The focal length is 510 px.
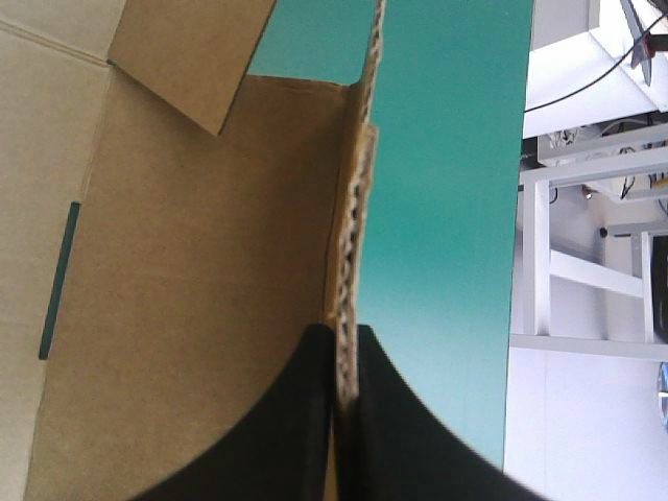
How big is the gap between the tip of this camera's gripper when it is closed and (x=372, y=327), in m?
0.20

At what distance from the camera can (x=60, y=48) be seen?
0.21 metres

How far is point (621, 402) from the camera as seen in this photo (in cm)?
203.9

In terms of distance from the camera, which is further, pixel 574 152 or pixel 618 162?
pixel 574 152

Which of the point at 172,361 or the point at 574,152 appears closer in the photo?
the point at 172,361

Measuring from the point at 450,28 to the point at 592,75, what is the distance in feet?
3.78

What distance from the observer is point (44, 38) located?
210mm

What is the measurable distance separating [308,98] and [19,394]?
0.18m

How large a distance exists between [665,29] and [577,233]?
1.27 meters

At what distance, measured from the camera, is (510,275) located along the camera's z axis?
0.42 meters

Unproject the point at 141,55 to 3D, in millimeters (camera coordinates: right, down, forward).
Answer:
(-83, -74, 224)

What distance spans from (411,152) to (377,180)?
3.9cm

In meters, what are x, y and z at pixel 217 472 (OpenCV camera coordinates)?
(-0.014, 0.030, 0.064)

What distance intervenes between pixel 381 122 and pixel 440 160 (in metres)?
0.06

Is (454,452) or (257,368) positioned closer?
(454,452)

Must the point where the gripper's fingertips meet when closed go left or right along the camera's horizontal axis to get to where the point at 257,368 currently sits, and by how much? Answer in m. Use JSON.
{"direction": "left", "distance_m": 0.035}

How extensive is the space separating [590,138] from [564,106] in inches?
29.61

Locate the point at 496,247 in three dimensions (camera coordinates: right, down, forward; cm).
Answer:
(12.8, 1.7, 40.6)

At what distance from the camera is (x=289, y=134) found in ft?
0.82

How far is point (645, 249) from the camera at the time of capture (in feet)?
6.63

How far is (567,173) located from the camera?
5.465 feet

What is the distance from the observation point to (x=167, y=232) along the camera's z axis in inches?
8.97

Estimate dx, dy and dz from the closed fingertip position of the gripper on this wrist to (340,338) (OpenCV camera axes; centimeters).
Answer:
(0.0, -0.9, -1.6)

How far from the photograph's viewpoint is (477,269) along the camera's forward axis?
39.0cm

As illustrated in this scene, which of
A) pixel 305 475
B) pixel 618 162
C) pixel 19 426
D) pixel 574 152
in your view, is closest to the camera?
pixel 305 475

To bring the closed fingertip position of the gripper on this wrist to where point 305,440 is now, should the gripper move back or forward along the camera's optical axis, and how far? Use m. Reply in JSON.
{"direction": "back", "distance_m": 0.049}

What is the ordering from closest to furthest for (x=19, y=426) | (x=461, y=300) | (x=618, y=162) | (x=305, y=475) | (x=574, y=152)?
(x=305, y=475)
(x=19, y=426)
(x=461, y=300)
(x=618, y=162)
(x=574, y=152)
